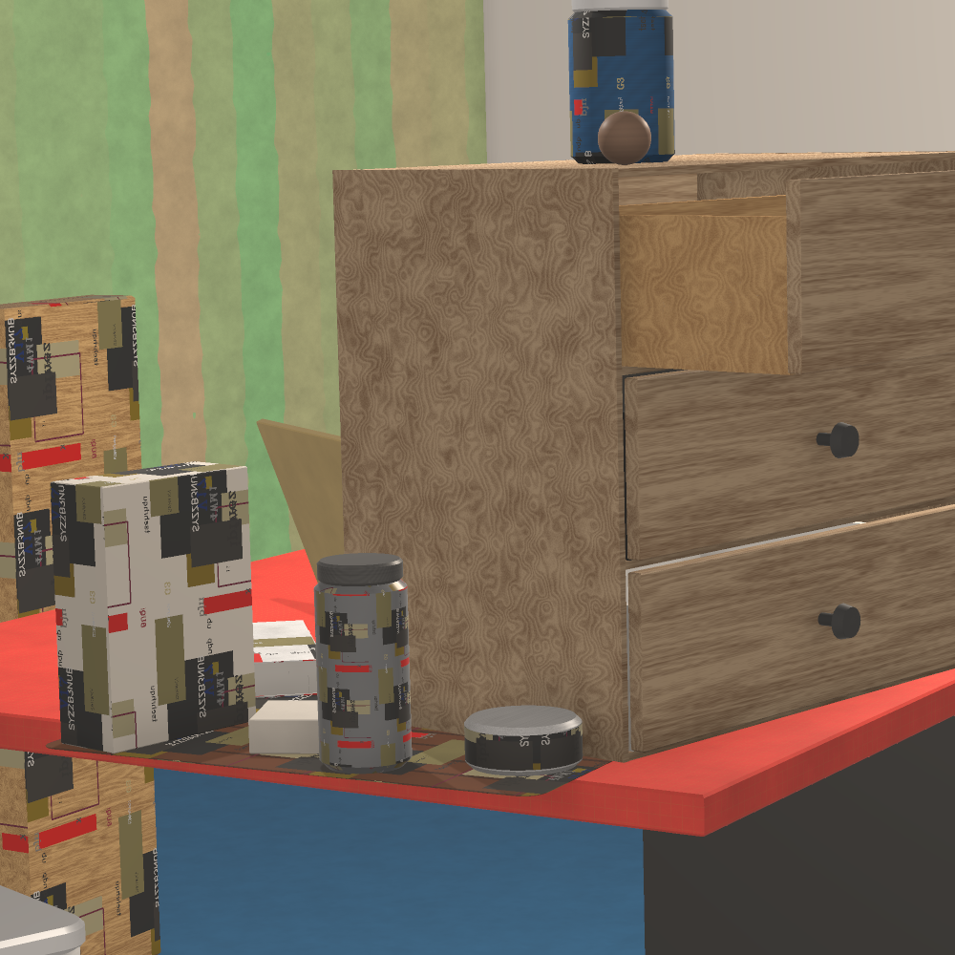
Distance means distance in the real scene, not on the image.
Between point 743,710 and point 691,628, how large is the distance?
3.69 inches

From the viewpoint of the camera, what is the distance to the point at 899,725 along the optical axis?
2.258 metres

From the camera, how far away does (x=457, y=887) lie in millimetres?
5021

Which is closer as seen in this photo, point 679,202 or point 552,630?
point 552,630

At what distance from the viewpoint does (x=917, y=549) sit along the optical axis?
2.324 metres

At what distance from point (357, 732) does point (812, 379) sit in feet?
1.474

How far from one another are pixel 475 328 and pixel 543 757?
0.325 m

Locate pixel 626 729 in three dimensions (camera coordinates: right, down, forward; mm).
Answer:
(107, 181, 2083)

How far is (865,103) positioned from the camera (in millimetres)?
5653

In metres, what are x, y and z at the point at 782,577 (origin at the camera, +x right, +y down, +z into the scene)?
(0.231, 0.076, 2.191)

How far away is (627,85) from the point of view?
2204mm

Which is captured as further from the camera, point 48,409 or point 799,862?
point 48,409

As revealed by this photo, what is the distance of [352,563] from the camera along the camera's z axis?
2056 mm

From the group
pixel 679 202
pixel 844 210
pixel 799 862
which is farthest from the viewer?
pixel 799 862

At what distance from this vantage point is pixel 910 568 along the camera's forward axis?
231.8 cm

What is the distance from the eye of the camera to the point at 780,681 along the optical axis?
86.55 inches

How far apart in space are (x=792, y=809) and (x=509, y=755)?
175.4 cm
